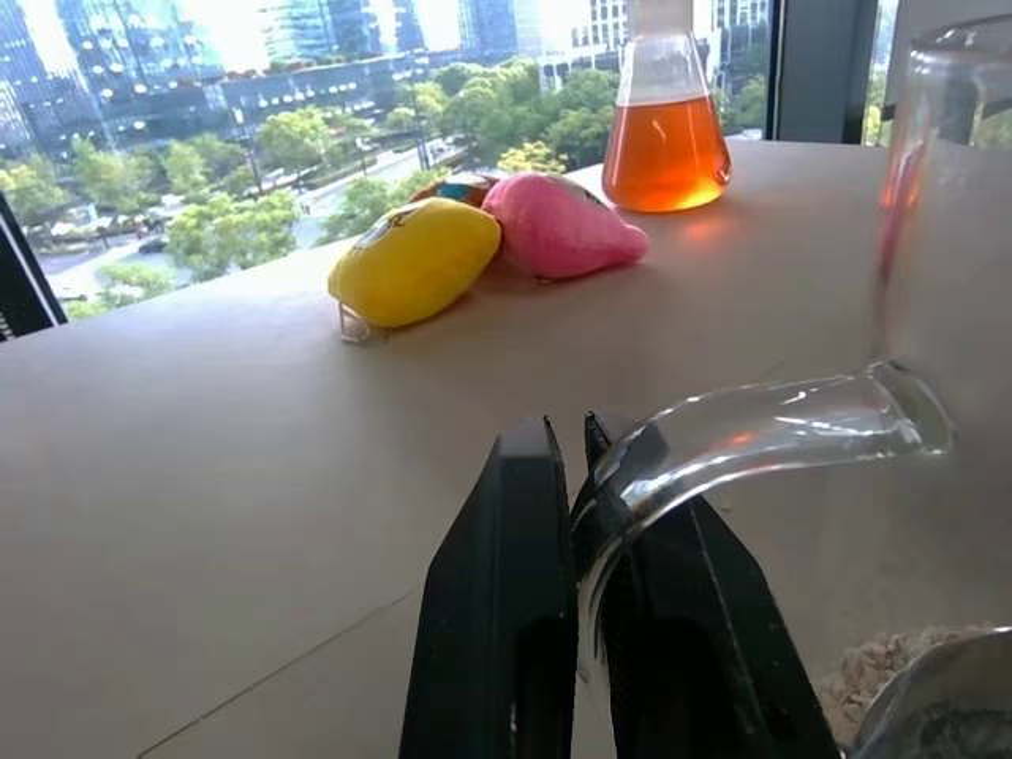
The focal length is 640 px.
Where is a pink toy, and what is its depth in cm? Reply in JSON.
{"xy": [558, 226], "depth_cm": 36.0}
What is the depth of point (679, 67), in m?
0.444
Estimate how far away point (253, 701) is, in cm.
14.8
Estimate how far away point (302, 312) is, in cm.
39.3
